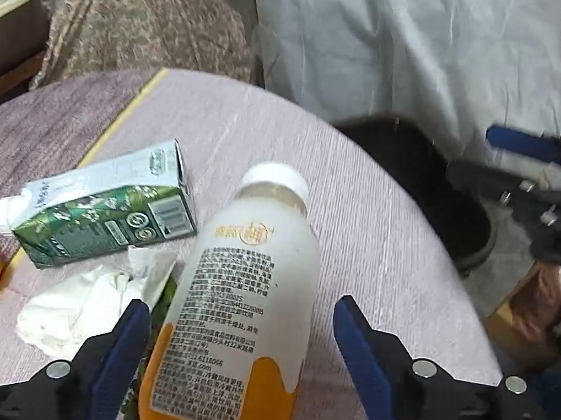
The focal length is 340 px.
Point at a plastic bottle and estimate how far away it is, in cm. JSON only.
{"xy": [236, 314], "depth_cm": 11.2}
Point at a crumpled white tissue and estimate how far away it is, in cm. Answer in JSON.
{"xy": [76, 314], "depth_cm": 16.5}
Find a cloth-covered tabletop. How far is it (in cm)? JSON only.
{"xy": [379, 232], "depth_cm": 19.8}
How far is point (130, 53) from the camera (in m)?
0.704
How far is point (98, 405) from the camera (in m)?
0.069
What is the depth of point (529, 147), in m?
0.165
